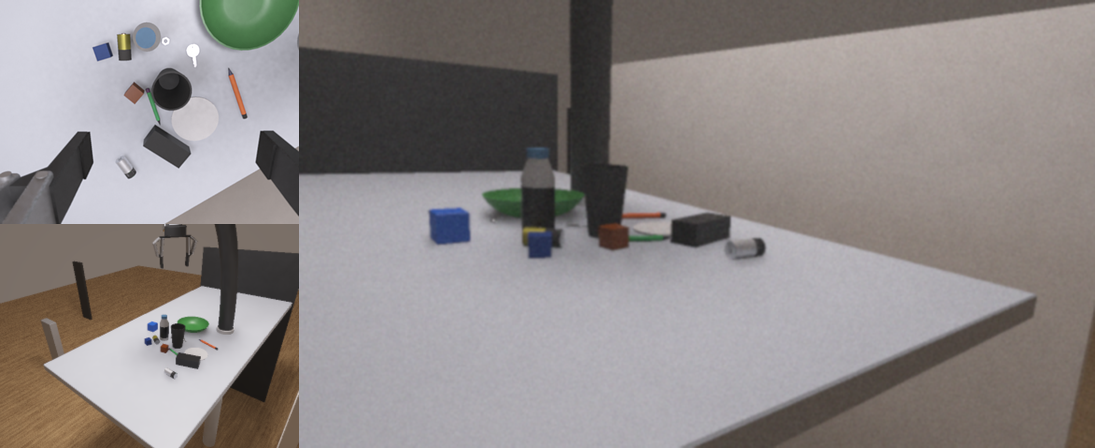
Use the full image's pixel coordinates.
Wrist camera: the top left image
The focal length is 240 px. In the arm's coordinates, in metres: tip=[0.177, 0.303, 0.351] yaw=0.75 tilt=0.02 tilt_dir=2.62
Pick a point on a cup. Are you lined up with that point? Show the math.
Cup: pixel (171, 90)
Where the gripper would land: (163, 73)
Error right in the image ≈ 0.019 m
Error up in the image ≈ -0.052 m
Image right, in the arm's axes = (cos(yaw), sin(yaw)) = (cos(0.75), sin(0.75)) = (0.732, 0.682)
Image up, in the arm's axes = (-sin(yaw), cos(yaw)) = (-0.682, 0.732)
Move = error right * image right + error up * image up = 0.019 * (0.732, 0.682) + (-0.052) * (-0.682, 0.732) = (0.049, -0.025) m
Goal = tip + move = (0.177, 0.303) + (0.049, -0.025) = (0.226, 0.278) m
Length of the move = sqrt(0.049^2 + (-0.025)^2) = 0.055 m
Lined up (within 0.02 m)? 0.055 >= 0.02, so no
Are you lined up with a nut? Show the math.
Nut: pixel (167, 42)
Where the gripper would land: (163, 73)
Error right in the image ≈ 0.010 m
Error up in the image ≈ 0.044 m
Image right, in the arm's axes = (cos(yaw), sin(yaw)) = (cos(0.75), sin(0.75)) = (0.732, 0.682)
Image up, in the arm's axes = (-sin(yaw), cos(yaw)) = (-0.682, 0.732)
Move = error right * image right + error up * image up = 0.010 * (0.732, 0.682) + 0.044 * (-0.682, 0.732) = (-0.023, 0.039) m
Goal = tip + move = (0.177, 0.303) + (-0.023, 0.039) = (0.154, 0.342) m
Length of the move = sqrt((-0.023)^2 + 0.039^2) = 0.045 m
Lined up (within 0.02 m)? 0.045 >= 0.02, so no
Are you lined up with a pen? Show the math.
Pen: pixel (153, 105)
Where the gripper would land: (163, 73)
Error right in the image ≈ -0.020 m
Error up in the image ≈ -0.086 m
Image right, in the arm's axes = (cos(yaw), sin(yaw)) = (cos(0.75), sin(0.75)) = (0.732, 0.682)
Image up, in the arm's axes = (-sin(yaw), cos(yaw)) = (-0.682, 0.732)
Move = error right * image right + error up * image up = -0.020 * (0.732, 0.682) + (-0.086) * (-0.682, 0.732) = (0.044, -0.077) m
Goal = tip + move = (0.177, 0.303) + (0.044, -0.077) = (0.221, 0.226) m
Length of the move = sqrt(0.044^2 + (-0.077)^2) = 0.089 m
Lined up (within 0.02 m)? 0.089 >= 0.02, so no
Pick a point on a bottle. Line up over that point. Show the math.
Bottle: pixel (146, 37)
Where the gripper would land: (163, 73)
Error right in the image ≈ -0.025 m
Error up in the image ≈ 0.058 m
Image right, in the arm's axes = (cos(yaw), sin(yaw)) = (cos(0.75), sin(0.75)) = (0.732, 0.682)
Image up, in the arm's axes = (-sin(yaw), cos(yaw)) = (-0.682, 0.732)
Move = error right * image right + error up * image up = -0.025 * (0.732, 0.682) + 0.058 * (-0.682, 0.732) = (-0.058, 0.025) m
Goal = tip + move = (0.177, 0.303) + (-0.058, 0.025) = (0.119, 0.328) m
Length of the move = sqrt((-0.058)^2 + 0.025^2) = 0.063 m
Lined up to begin with (within 0.02 m)? 0.063 >= 0.02, so no
